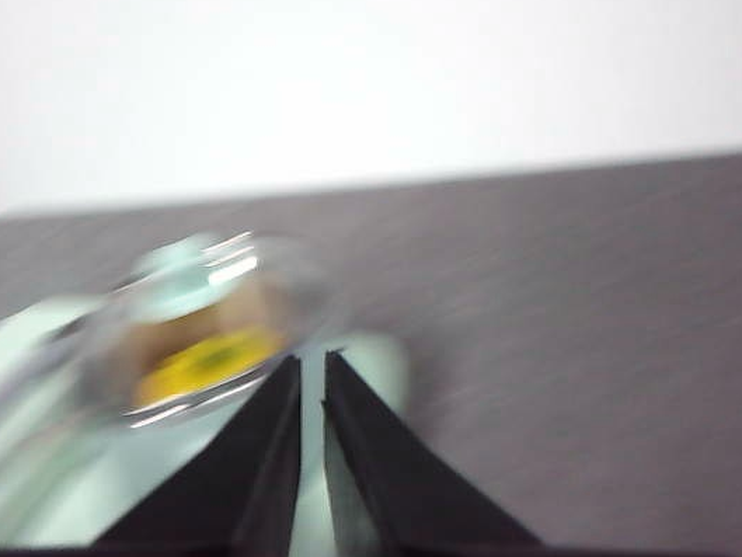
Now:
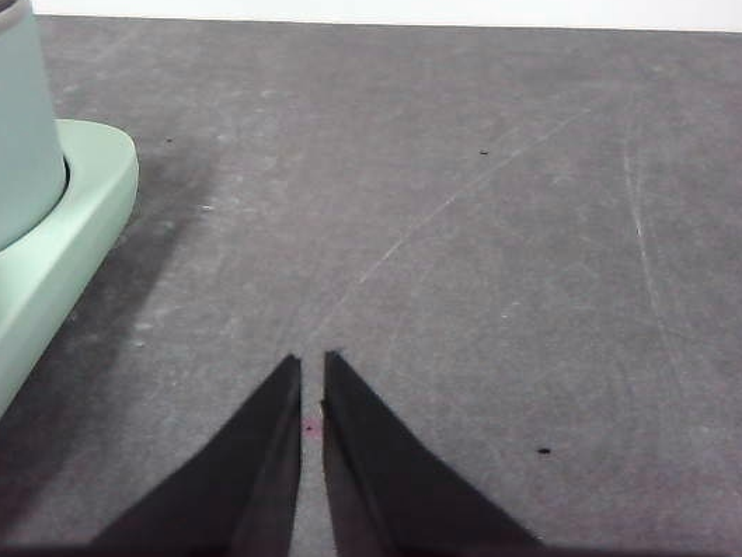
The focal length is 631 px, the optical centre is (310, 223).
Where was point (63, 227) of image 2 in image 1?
hidden
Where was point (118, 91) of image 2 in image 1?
[369, 268]
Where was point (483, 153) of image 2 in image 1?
[722, 321]
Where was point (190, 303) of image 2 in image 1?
hidden
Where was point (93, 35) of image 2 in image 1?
[338, 207]
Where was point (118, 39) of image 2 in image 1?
[358, 209]
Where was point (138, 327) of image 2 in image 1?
hidden
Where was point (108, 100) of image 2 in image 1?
[363, 278]
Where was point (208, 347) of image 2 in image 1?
hidden
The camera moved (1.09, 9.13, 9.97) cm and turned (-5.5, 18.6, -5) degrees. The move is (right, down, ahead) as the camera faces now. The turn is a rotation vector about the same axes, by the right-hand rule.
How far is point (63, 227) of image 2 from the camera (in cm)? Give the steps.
Same point in image 1: hidden, so can't triangulate
Estimated depth ≈ 27.1 cm
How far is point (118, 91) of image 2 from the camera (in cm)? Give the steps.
Same point in image 1: (369, 268)
Lens distortion: small
Without the rotation = (369, 268) rotated by (5.5, -18.6, 5) degrees = (160, 203)
Shift in y = 203 − 91 = 112 px
Pixels from centre = 203 − 223 = -20 px
Depth = (focal length × move down − pixels from centre × move ahead) / shift = (631 × 9.13 − (-20) × 9.97) / 112 = (5761.03 − (-199.4)) / 112 = 5960.43 / 112 = 53.2 cm
